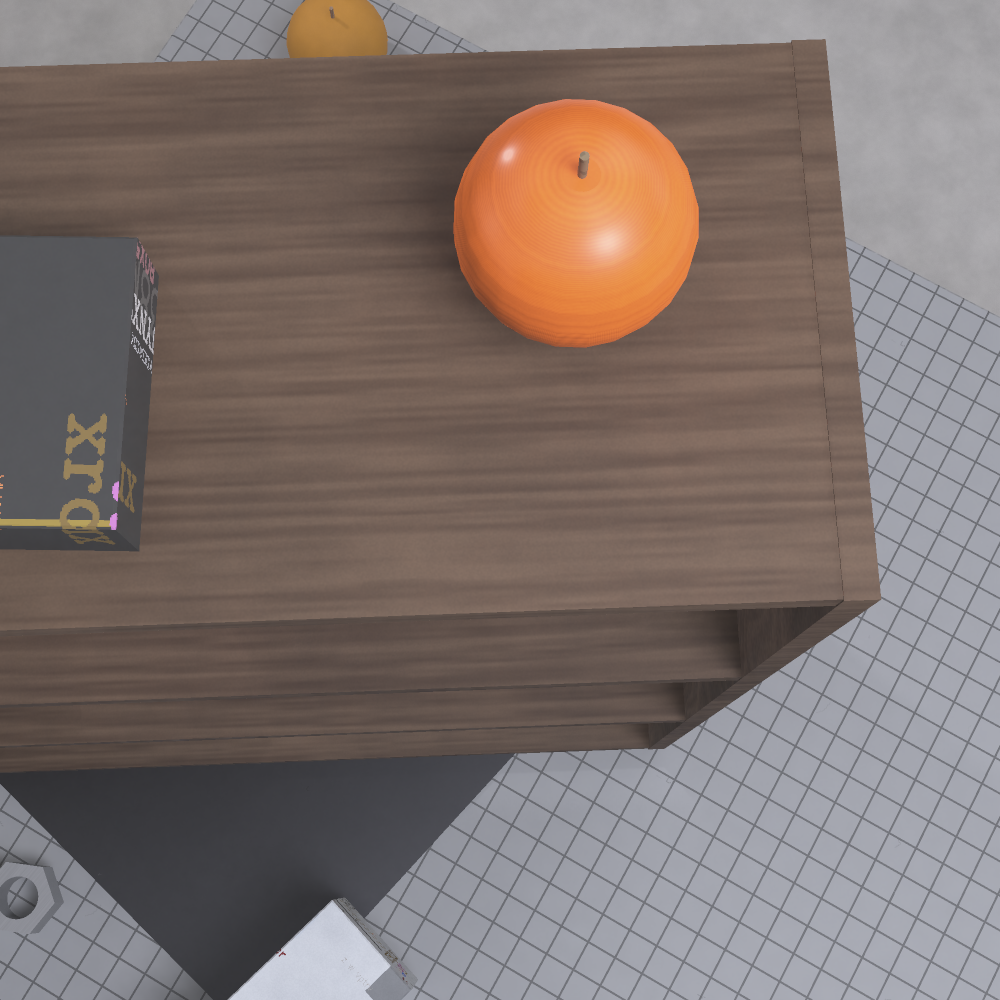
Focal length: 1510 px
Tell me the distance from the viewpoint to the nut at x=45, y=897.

Around 888 millimetres

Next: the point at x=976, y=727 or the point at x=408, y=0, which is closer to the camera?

The point at x=976, y=727

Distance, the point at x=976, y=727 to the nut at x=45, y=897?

Around 571 millimetres

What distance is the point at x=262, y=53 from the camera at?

Around 1042 millimetres

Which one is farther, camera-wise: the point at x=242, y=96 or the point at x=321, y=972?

The point at x=321, y=972

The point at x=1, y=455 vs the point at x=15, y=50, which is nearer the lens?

The point at x=1, y=455

